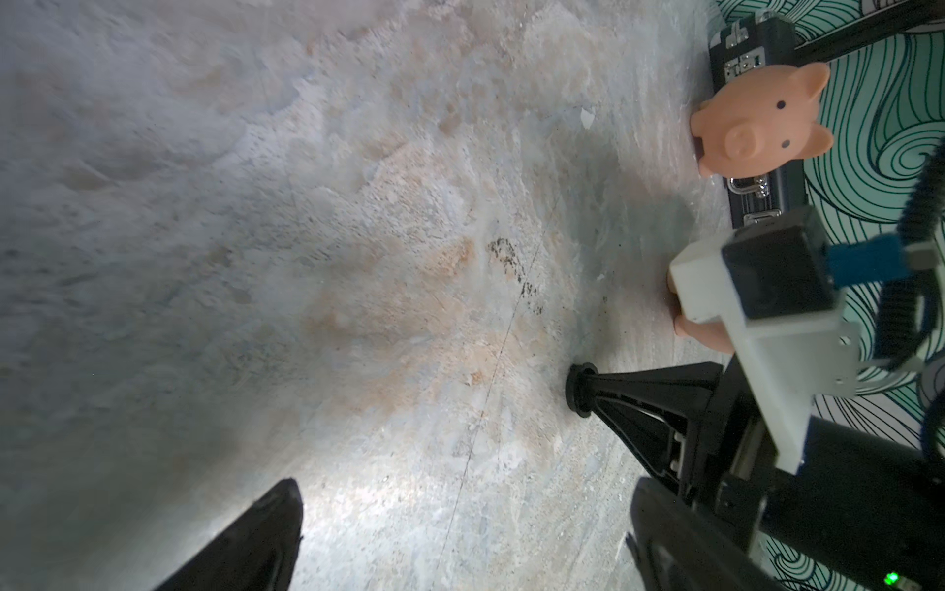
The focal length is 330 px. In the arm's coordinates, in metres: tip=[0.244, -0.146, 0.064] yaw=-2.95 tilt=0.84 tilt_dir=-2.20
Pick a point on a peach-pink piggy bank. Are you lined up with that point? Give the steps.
Peach-pink piggy bank: at (756, 126)
Spot straight below the gripper: (379, 436)
Gap right in the image ≈ 0.381 m
Gap up in the image ≈ 0.236 m
Image right, in the arm's axes = (cos(yaw), sin(yaw)) = (cos(-2.95), sin(-2.95)) = (-0.982, -0.190)
Image up, in the arm's axes = (-sin(yaw), cos(yaw)) = (0.190, -0.982)
Move = gap right × image right + gap up × image up = 0.381 × (-0.982, -0.190) + 0.236 × (0.190, -0.982) = (-0.329, -0.304) m
Goal = tip + move = (0.244, -0.146) + (-0.329, -0.304) = (-0.085, -0.450) m
Length of the move = √((-0.329)² + (-0.304)²) = 0.448 m
Lined up (within 0.02 m)? 0.448 ≥ 0.02, so no
